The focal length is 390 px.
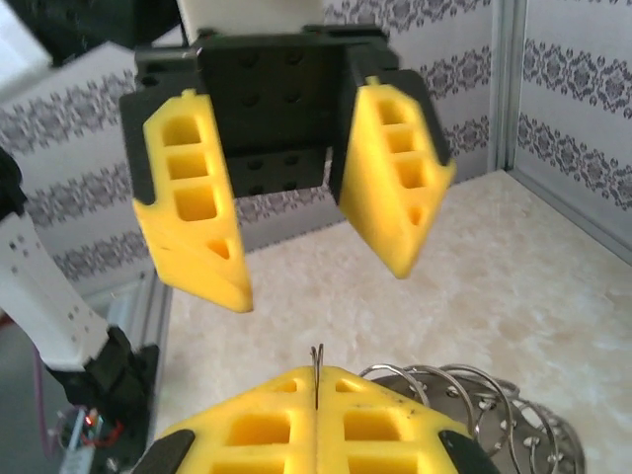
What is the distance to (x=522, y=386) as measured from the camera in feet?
1.494

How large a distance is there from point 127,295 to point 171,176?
2.469 ft

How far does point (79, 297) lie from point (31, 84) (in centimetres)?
29.3

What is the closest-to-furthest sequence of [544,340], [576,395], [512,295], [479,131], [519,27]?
[576,395]
[544,340]
[512,295]
[519,27]
[479,131]

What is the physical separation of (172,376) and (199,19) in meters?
0.561

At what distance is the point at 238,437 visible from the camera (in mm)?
69

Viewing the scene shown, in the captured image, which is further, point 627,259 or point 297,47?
point 627,259

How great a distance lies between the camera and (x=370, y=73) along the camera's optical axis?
135 millimetres

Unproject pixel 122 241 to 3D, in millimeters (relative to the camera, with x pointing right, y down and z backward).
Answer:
(-384, 1, -768)

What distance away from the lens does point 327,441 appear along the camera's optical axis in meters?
0.060

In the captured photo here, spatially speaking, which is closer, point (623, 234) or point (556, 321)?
point (556, 321)

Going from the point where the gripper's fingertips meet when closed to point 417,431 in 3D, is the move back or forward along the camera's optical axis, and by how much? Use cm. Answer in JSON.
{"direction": "back", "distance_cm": 3.0}

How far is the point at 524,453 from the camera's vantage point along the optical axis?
1.233 ft

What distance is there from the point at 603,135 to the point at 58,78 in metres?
0.827

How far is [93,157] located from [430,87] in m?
0.615

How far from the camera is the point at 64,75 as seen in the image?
1.923 ft

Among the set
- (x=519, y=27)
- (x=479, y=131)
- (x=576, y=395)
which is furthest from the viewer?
(x=479, y=131)

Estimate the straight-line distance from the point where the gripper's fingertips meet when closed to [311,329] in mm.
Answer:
514

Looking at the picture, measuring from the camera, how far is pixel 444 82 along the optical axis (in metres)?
0.715

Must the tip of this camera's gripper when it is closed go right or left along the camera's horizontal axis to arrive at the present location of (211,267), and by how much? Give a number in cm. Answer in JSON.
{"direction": "left", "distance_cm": 2.8}

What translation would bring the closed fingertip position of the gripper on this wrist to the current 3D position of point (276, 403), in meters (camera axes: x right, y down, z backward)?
(-0.008, -0.005, 0.021)

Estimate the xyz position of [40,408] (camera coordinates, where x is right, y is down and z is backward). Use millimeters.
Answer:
(-419, 254, -584)

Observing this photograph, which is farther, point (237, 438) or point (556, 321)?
point (556, 321)

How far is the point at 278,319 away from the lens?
2.066ft

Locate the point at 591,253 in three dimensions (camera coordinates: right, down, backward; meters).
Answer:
(0.414, 0.018, -0.579)

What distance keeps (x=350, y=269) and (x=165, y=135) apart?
58.2 cm

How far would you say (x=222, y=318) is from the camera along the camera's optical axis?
663 millimetres
